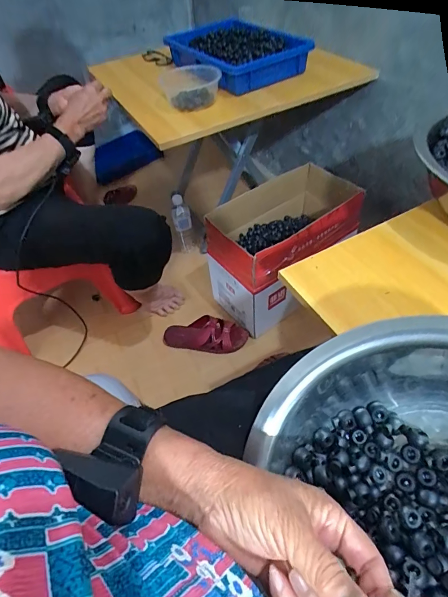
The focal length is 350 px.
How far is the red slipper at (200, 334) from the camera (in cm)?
100.5
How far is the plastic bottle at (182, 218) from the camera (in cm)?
121.3
